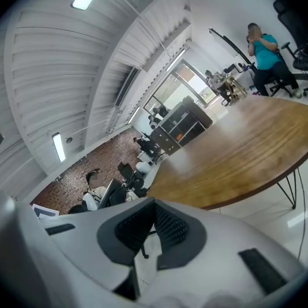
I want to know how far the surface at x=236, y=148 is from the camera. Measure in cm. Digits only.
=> 25.8
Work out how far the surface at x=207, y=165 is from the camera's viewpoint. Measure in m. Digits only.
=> 0.341
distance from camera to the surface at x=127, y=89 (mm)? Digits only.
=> 2096
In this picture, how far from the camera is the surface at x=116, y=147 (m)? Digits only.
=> 3.786
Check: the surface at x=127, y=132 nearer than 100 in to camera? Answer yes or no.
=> no
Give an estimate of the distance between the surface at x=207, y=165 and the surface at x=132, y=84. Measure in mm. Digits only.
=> 2690
